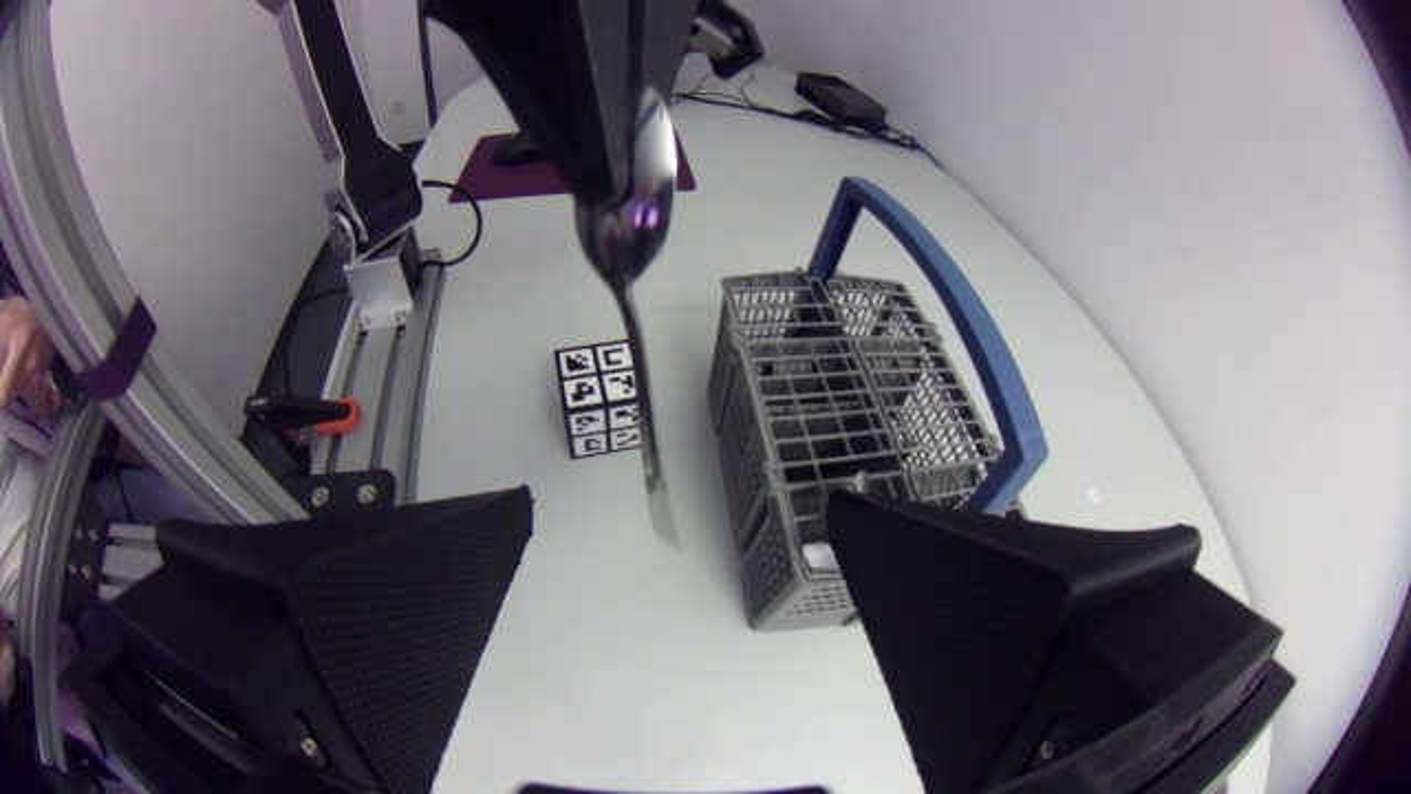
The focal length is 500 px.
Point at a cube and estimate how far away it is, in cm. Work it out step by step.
Location: (596, 367)
Endpoints: (591, 344), (608, 451)
Size in pixels = sqrt((608 - 591)**2 + (451 - 344)**2) = 108 px
True size ~ 8.0 cm
Depth = focal length * true size / size in pixels = 500 * 8.0 / 108 = 37.0 cm
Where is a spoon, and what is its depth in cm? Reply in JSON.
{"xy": [625, 223], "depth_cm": 9.0}
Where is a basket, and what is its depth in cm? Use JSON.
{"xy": [845, 411], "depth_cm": 27.1}
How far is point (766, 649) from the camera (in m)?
0.288
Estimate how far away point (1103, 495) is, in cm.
37.9
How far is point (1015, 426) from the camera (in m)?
0.157
